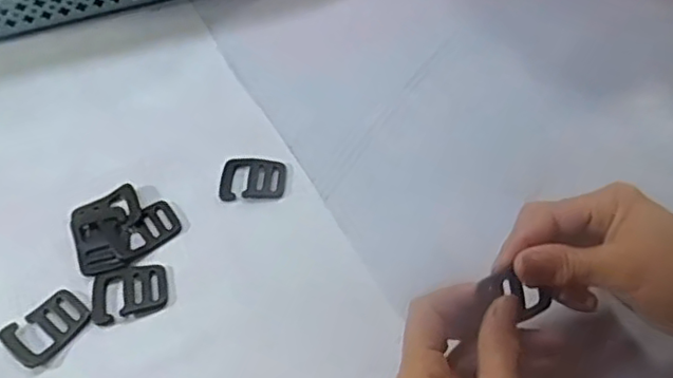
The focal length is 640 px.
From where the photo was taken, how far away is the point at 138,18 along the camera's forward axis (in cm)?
55.1

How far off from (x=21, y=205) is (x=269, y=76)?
192 mm

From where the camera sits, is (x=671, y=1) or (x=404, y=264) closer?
(x=404, y=264)

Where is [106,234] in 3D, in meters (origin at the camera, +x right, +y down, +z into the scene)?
(-0.144, 0.029, 0.422)

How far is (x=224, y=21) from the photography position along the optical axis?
0.54 meters

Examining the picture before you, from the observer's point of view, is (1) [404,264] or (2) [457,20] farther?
(2) [457,20]

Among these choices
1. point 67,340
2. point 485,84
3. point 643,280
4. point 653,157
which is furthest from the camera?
point 485,84

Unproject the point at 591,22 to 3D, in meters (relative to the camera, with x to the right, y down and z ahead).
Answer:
(0.208, -0.136, 0.507)

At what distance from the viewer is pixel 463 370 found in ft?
1.06

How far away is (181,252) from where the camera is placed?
16.32 inches

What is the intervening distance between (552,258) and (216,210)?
0.730ft

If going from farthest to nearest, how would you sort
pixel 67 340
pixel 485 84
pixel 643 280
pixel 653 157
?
pixel 485 84 > pixel 653 157 > pixel 67 340 > pixel 643 280

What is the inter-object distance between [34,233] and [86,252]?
0.04 metres

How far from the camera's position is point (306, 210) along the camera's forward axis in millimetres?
427

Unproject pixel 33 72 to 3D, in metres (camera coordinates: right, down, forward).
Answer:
(-0.236, -0.092, 0.525)

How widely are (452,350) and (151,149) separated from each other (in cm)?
26.1

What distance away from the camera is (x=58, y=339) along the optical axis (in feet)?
1.27

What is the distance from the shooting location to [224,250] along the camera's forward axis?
41.3 cm

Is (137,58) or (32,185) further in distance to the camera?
(137,58)

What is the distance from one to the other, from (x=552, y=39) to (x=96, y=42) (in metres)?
0.37

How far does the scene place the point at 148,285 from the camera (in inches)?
15.82

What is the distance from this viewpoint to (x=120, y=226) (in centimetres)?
42.6

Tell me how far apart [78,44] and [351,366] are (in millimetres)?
355
